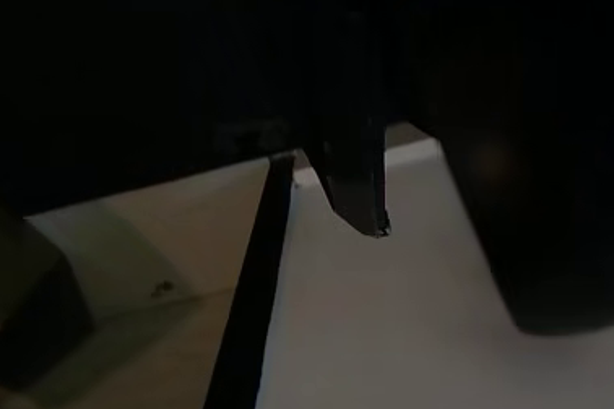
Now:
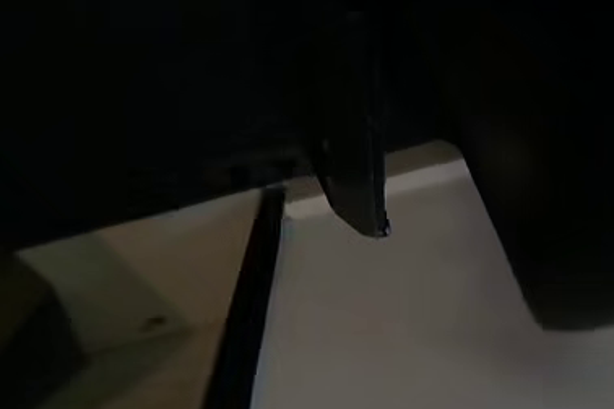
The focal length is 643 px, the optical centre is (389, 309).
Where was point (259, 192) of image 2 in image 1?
[267, 161]
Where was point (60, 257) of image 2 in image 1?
[71, 222]
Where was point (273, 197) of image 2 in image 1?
[282, 166]
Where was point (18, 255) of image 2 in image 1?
[29, 220]
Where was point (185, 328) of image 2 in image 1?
[194, 296]
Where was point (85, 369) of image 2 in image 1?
[93, 334]
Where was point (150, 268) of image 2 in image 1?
[159, 235]
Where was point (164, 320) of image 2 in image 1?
[173, 287]
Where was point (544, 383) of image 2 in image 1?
[551, 339]
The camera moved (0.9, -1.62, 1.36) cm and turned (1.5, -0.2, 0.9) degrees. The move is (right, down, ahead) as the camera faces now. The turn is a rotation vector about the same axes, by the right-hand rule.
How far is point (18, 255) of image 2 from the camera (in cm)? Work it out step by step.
In image 1: (29, 220)
Lens distortion: small
Corrected for the turn = (29, 220) rotated by (-1.5, 0.2, -0.9) degrees = (32, 243)
Parallax in x = 32 − 18 = 14 px
Pixels from centre = 32 − 389 = -357 px
Depth = (focal length × move right − pixels from centre × move ahead) / parallax = (643 × 0.9 − (-357) × 1.36) / 14 = (578.7 − (-485.52)) / 14 = 1064.22 / 14 = 76.0 cm
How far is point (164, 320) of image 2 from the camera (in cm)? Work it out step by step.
In image 1: (173, 287)
Lens distortion: small
Corrected for the turn = (173, 287) rotated by (-1.5, 0.2, -0.9) degrees = (175, 307)
Parallax in y = 307 − 320 = -13 px
Pixels from centre = 307 − 309 = -2 px
Depth = (focal length × move down − pixels from centre × move ahead) / parallax = (643 × (-1.62) − (-2) × 1.36) / (-13) = (-1041.66 − (-2.72)) / (-13) = -1038.94 / (-13) = 79.9 cm
